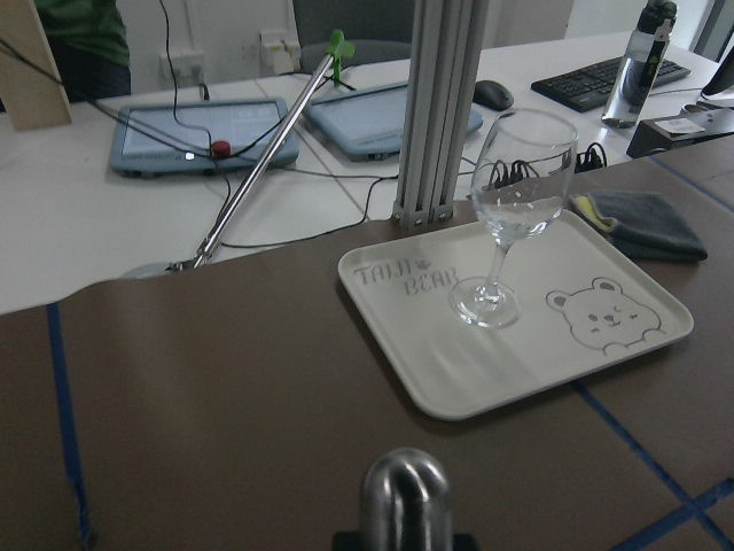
the surface at 349,149 camera depth (metres) = 0.933
real distance the surface at 349,149 to the surface at 236,118 (metres) = 0.231
relative depth the surface at 122,367 wrt the surface at 164,512 (metres) = 0.087
the surface at 236,118 depth estimate (metres) = 0.992
the surface at 53,372 depth (metres) = 0.446
